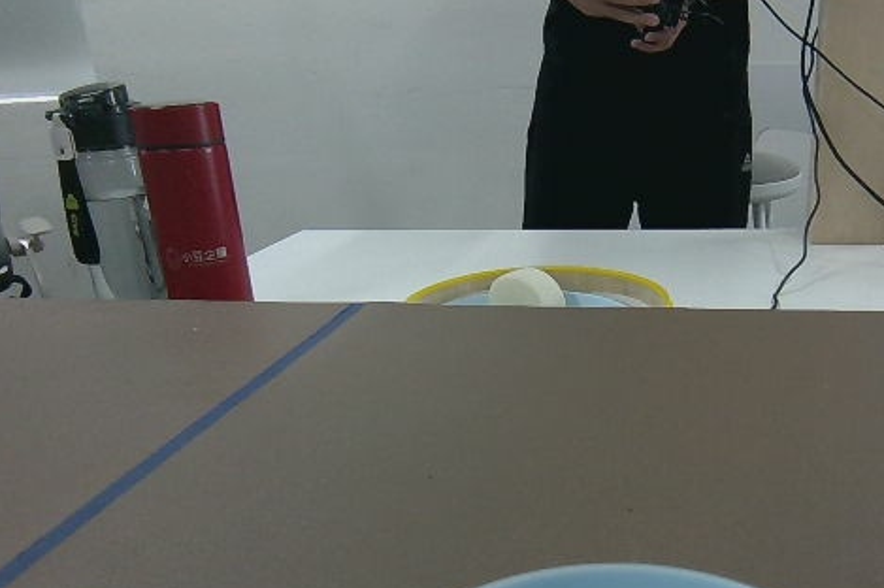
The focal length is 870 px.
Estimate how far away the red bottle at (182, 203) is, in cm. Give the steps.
True span ≈ 6.0 cm
Edge pixels: (151, 209), (233, 195)
Span in the image = sqrt((233 - 151)^2 + (209 - 195)^2) = 83 px
Distance = focal length * true span / span in the image = 870 * 6.0 / 83 = 62.9 cm
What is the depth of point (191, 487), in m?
0.357
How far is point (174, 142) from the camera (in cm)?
63.9
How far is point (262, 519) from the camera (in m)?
0.332
